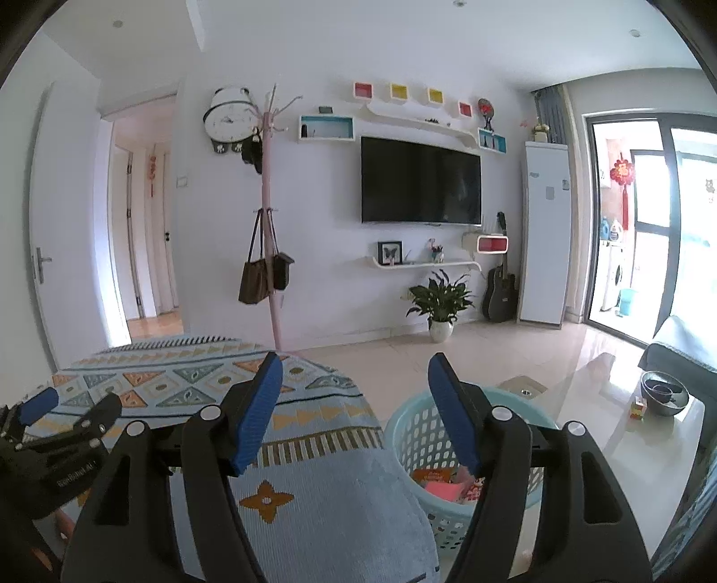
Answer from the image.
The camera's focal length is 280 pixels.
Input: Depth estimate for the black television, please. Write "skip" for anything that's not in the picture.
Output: About 1.90 meters
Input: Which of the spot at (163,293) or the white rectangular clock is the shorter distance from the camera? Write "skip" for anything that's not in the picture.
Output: skip
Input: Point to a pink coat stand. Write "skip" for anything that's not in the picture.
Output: (266,190)
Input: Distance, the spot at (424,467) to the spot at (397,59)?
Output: About 2.54 meters
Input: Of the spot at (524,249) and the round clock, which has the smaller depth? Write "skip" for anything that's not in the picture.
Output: The round clock
